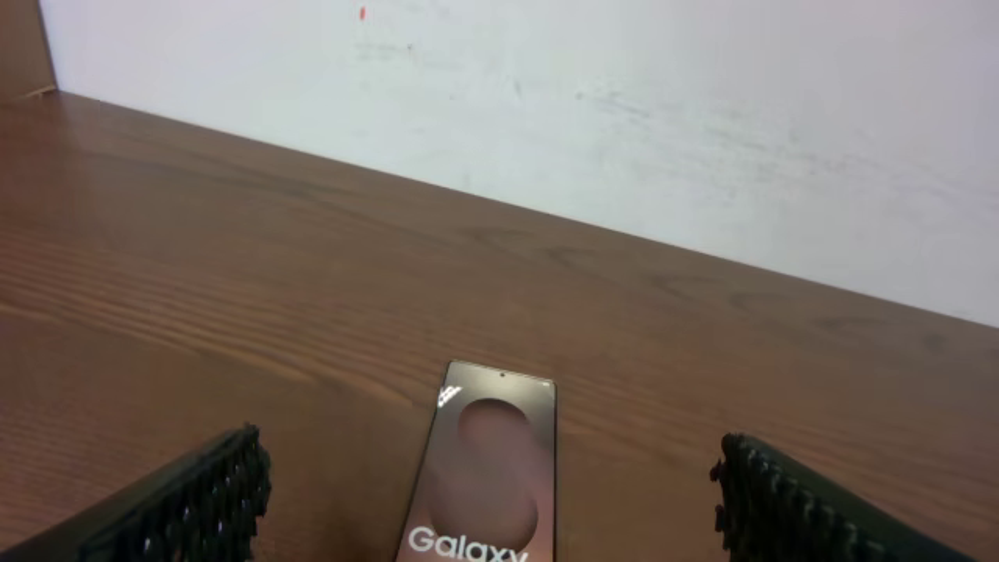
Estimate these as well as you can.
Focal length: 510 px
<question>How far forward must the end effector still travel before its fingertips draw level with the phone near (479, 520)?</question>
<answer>104 millimetres</answer>
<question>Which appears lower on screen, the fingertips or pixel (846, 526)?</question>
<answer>pixel (846, 526)</answer>
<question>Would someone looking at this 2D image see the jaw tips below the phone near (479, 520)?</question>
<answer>no</answer>
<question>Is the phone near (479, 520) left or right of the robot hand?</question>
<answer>left</answer>
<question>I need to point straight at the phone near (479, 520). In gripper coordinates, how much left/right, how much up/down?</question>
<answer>left by 11 millimetres, down by 147 millimetres</answer>
